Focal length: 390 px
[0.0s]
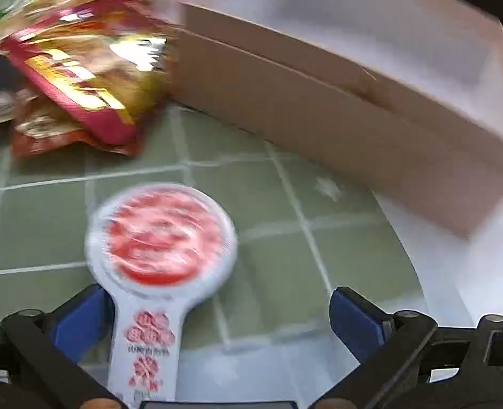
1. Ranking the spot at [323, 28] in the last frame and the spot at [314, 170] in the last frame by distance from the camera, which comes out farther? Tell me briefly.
Probably the spot at [323, 28] in the last frame.
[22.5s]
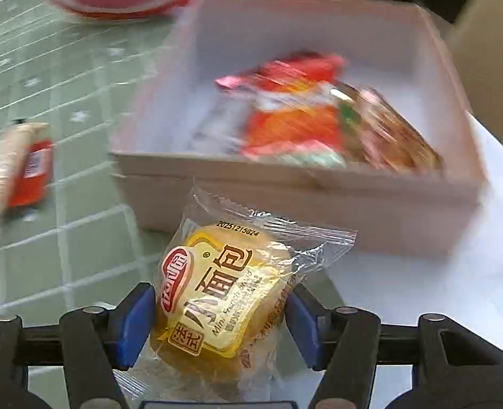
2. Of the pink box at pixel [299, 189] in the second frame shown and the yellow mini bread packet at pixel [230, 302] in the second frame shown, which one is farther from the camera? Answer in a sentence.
It would be the pink box.
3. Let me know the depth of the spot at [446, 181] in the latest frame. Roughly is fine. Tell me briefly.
Estimated at 176 mm.
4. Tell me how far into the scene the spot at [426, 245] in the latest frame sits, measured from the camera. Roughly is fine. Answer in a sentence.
I'd estimate 215 mm.
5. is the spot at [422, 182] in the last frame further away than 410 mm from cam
No
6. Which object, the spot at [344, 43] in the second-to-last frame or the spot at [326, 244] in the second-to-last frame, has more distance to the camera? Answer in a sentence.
That's the spot at [344, 43] in the second-to-last frame.
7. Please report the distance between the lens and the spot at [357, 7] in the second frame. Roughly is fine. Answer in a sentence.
I'd estimate 296 mm.
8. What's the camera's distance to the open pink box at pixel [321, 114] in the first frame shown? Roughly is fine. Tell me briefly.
Roughly 193 mm.
